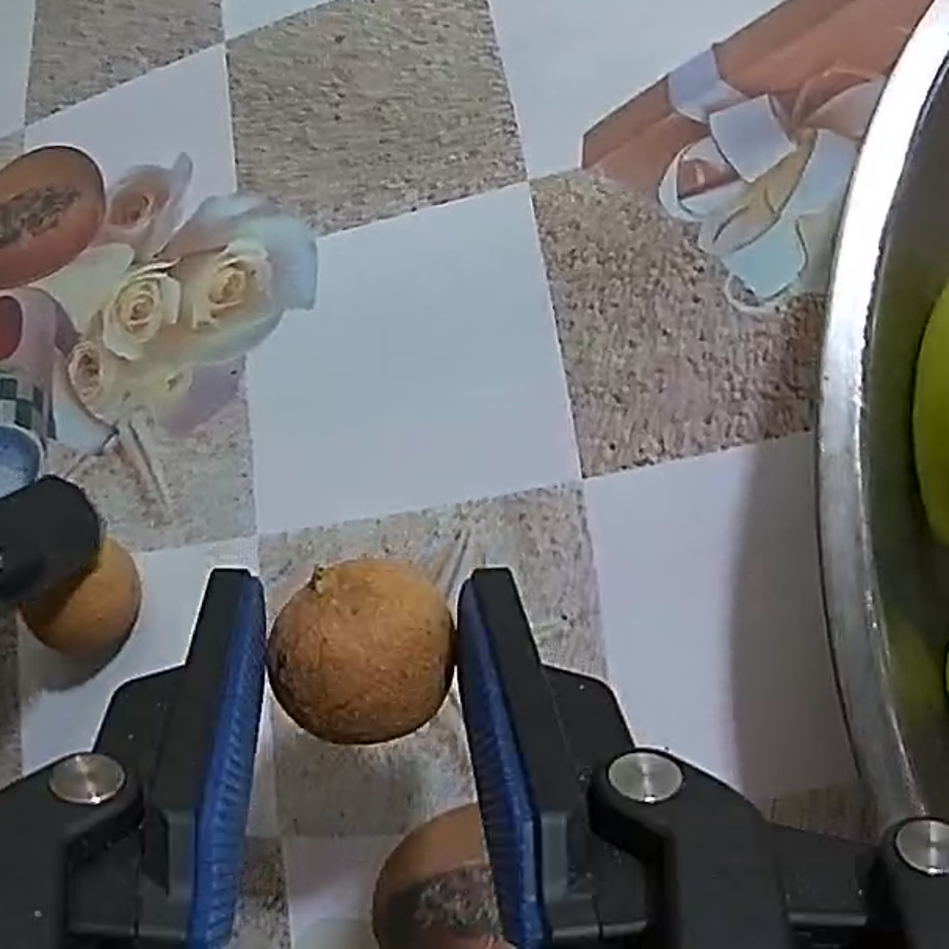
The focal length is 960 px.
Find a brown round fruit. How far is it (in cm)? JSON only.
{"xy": [362, 650], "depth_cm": 11.4}
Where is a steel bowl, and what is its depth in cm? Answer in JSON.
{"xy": [901, 213], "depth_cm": 12.7}
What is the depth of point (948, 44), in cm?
12.7
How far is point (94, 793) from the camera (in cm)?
7.6
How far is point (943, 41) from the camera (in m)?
0.128
